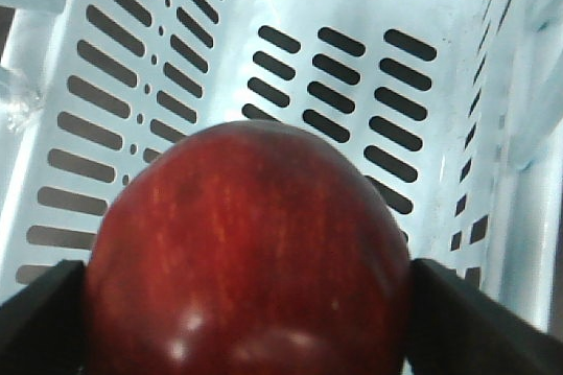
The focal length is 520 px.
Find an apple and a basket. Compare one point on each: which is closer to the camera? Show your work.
Apple: at (245, 291), depth ≈ 8.8 cm
Basket: at (408, 48), depth ≈ 31.6 cm
Comparison: 8.8 < 31.6
Closer: apple
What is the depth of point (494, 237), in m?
0.162
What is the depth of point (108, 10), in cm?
23.2
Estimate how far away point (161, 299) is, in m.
0.090
